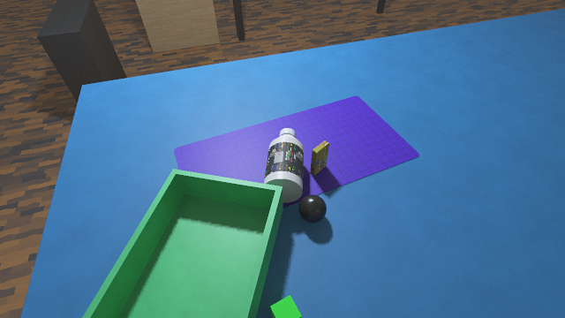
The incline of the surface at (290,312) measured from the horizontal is 0 deg.
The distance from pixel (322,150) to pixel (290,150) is 5.6 cm.
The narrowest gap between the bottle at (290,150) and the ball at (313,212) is 0.7 cm.
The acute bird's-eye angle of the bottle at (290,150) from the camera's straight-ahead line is 5 deg.
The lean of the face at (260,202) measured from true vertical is 0 deg.
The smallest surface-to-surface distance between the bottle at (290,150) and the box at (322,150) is 1.3 cm.
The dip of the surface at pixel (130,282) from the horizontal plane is 90 deg.
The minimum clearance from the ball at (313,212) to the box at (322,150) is 6.2 cm.
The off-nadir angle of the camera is 43 deg.
